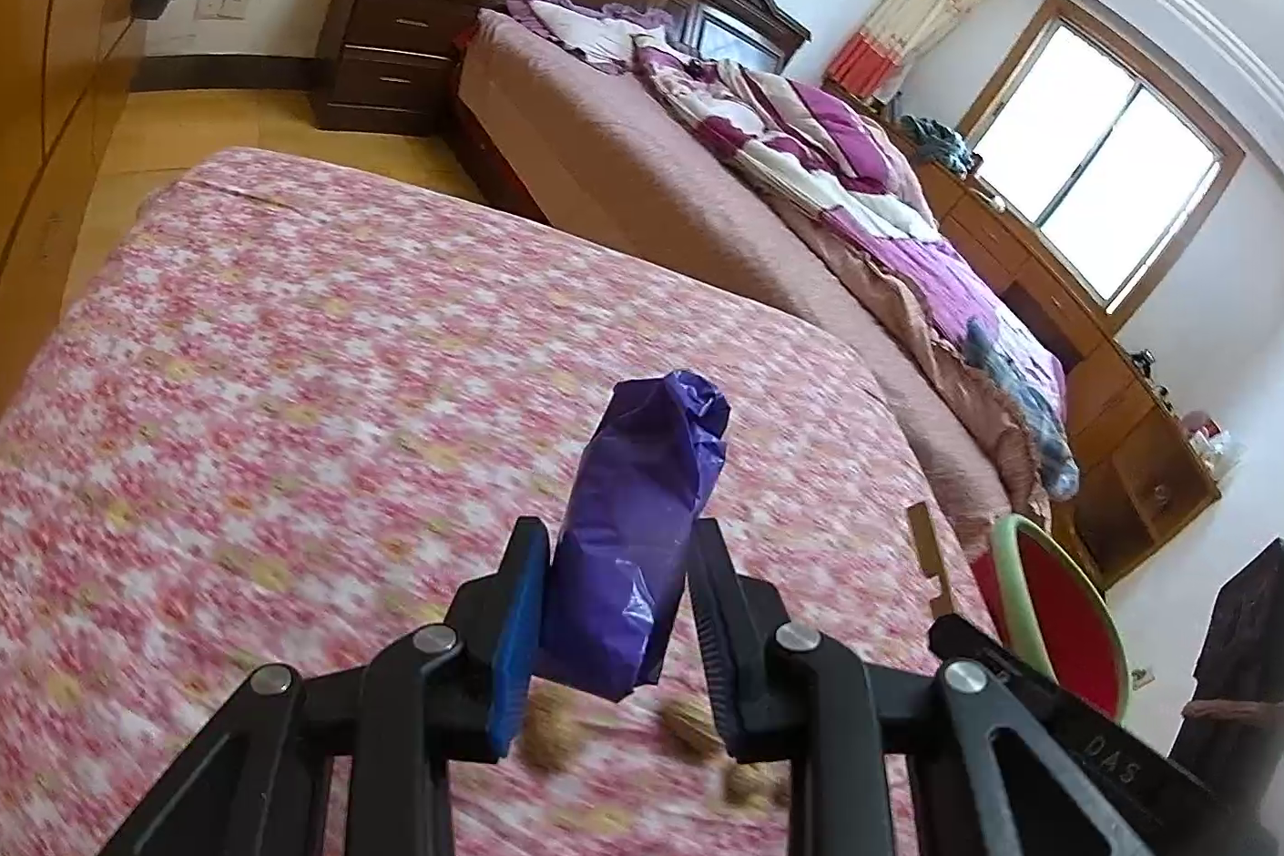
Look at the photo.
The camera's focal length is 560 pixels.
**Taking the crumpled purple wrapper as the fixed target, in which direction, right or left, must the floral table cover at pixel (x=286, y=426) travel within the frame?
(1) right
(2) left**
(1) right

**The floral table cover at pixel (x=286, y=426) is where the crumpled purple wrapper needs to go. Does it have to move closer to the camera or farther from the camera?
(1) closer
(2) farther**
(2) farther

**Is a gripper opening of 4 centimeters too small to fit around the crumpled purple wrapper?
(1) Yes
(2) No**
(2) No

